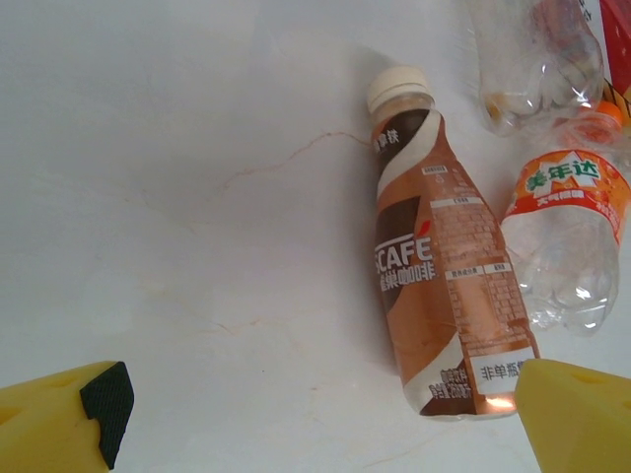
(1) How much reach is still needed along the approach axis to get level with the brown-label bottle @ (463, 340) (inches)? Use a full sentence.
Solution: In the gripper's forward direction, the gap from the tips to the brown-label bottle @ (463, 340) measures 1.8 inches.
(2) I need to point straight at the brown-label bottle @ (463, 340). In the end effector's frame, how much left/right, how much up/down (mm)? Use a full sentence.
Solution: To line the gripper up with the brown-label bottle @ (463, 340) in its own frame, it should move 54 millimetres right and 26 millimetres down.
